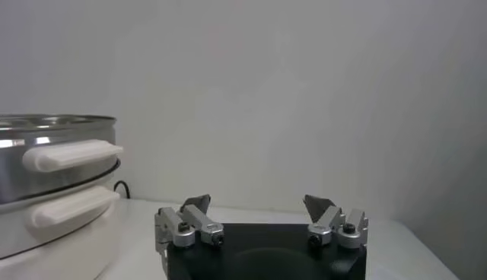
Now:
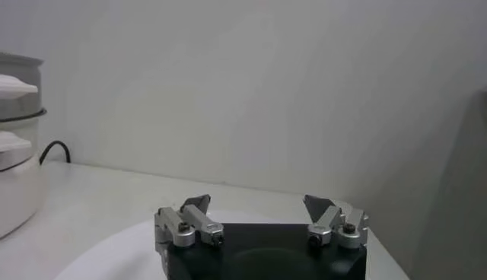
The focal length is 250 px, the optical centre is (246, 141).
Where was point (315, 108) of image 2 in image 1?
[356, 132]
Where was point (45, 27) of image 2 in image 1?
[105, 81]
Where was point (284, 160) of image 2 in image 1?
[329, 184]
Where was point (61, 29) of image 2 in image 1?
[118, 82]
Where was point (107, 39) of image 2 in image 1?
[157, 86]
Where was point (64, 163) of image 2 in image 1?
[124, 200]
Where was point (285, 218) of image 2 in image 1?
hidden
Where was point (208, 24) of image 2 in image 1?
[246, 64]
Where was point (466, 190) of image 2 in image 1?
out of view
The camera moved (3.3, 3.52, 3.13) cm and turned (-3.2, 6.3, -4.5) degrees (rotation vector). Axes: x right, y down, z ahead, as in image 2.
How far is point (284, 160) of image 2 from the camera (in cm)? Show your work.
Same point in image 1: (329, 184)
Lens distortion: small
Corrected for the turn = (329, 184) rotated by (3.2, -6.3, 4.5) degrees = (296, 174)
Parallax in y = 174 - 160 = 14 px
Pixels from centre = 174 - 141 = 33 px
Depth = (focal length * move down - pixels from centre * move ahead) / parallax = (250 * 3.52 - 33 * 3.13) / 14 = (880 - 103.29) / 14 = 776.71 / 14 = 55.5 cm
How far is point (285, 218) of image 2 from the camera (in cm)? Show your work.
Same point in image 1: hidden, so can't triangulate
Depth by eye ~ 45.2 cm
